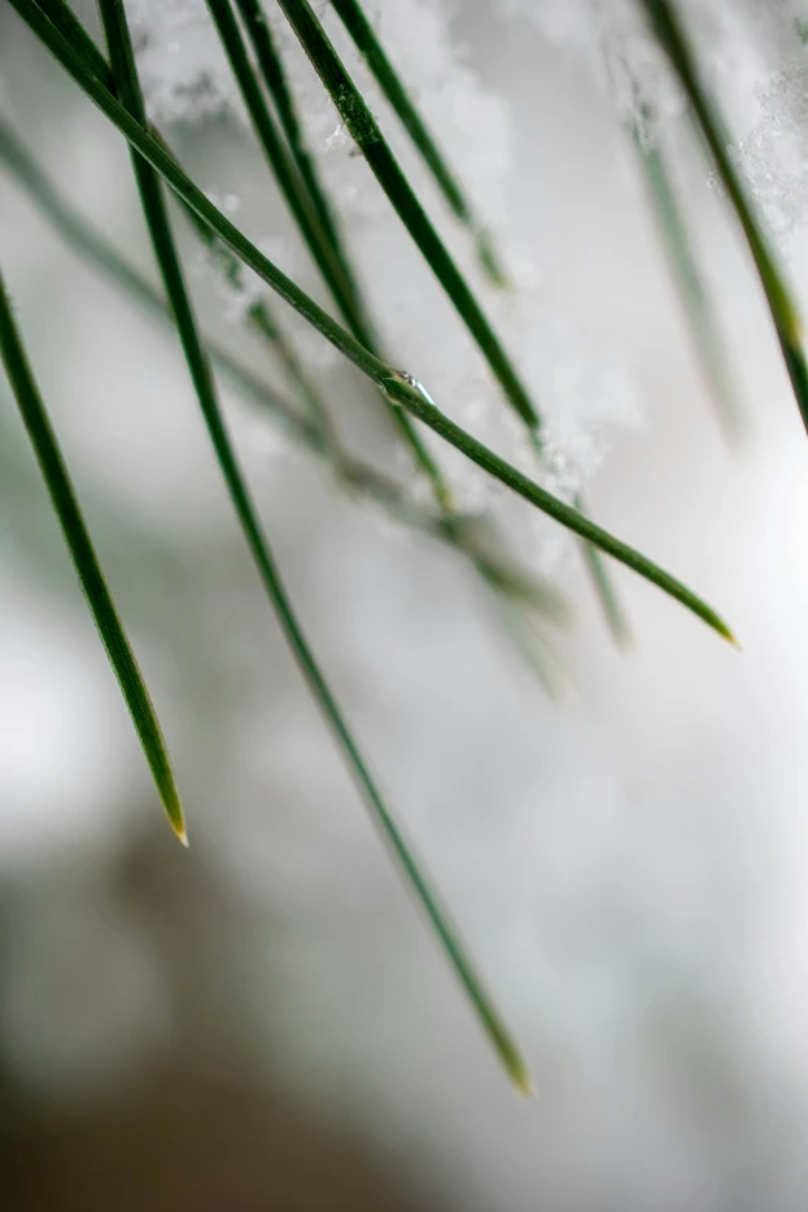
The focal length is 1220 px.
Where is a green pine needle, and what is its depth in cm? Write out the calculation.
Location: (692, 288)
Edges: (636, 133), (736, 440)
Size in the image = √((736 − 636)² + (440 − 133)²) = 323 px
True size ≈ 1.8 cm
Depth = focal length × true size ÷ size in the image = 1220 × 1.8 ÷ 323 = 6.8 cm
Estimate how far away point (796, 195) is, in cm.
5.7
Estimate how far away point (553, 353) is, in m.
0.080
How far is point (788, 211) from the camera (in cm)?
5.7
